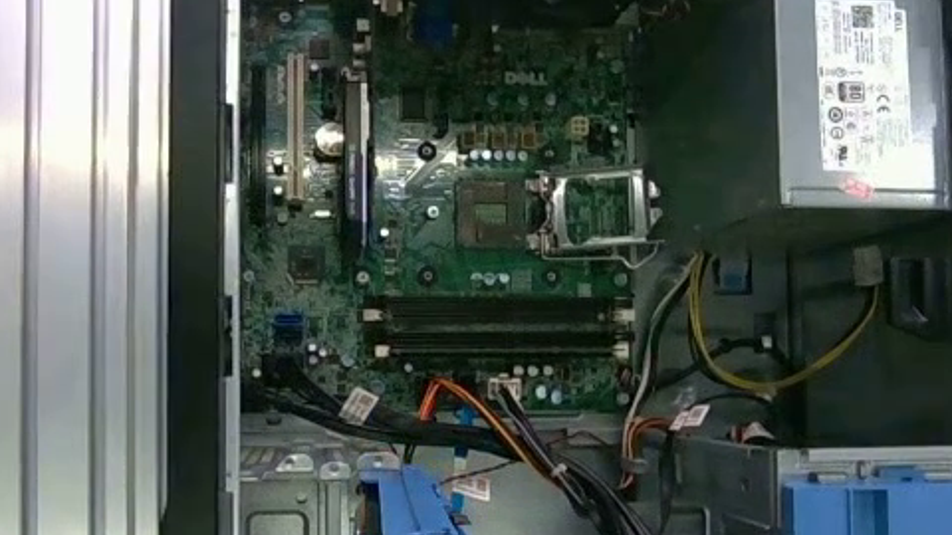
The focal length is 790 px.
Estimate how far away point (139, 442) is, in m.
0.47
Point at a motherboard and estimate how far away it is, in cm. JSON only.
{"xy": [445, 199], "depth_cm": 47.1}
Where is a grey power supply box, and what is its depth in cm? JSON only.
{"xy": [798, 109], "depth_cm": 34.1}
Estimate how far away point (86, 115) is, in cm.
47.4
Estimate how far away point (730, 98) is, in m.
0.38
